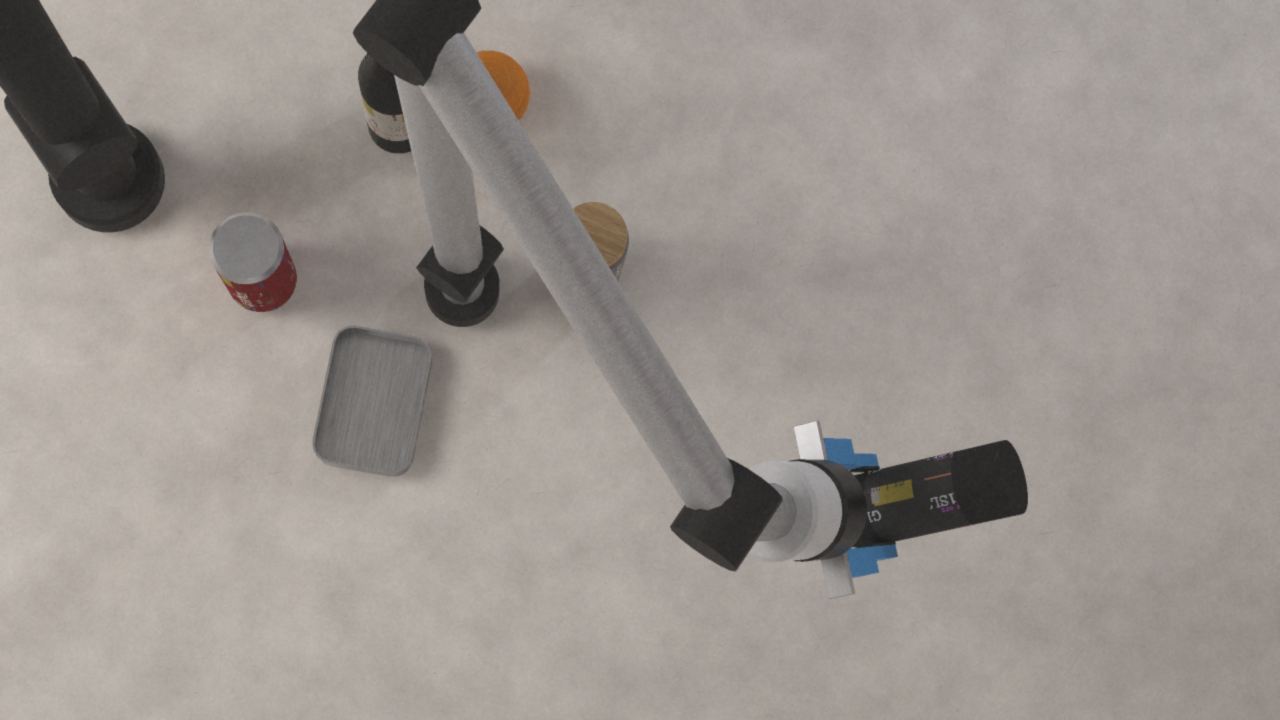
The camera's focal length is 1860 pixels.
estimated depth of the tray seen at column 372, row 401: 5.8 feet
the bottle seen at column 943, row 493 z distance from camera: 4.8 feet
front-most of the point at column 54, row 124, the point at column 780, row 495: the point at column 780, row 495
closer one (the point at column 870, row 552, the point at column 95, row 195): the point at column 870, row 552
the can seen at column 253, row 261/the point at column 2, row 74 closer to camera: the point at column 2, row 74
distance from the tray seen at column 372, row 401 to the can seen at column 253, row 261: 0.6 feet
